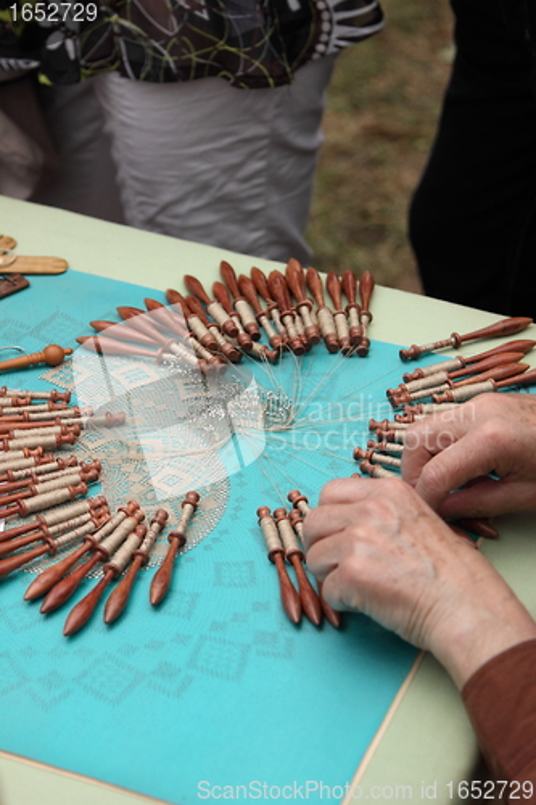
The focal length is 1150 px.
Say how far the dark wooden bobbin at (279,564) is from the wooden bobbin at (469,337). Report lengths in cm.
Around 27.4 centimeters, point to point.
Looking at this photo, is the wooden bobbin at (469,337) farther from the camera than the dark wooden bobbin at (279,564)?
Yep
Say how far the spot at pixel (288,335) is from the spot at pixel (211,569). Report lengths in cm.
Roughly 22.7 centimeters in a straight line.
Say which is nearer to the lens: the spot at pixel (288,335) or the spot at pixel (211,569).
The spot at pixel (211,569) is closer to the camera.
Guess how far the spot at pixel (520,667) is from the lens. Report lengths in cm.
Roughly 66.0 centimeters from the viewpoint.
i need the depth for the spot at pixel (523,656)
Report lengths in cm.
Close to 66.3 centimeters.
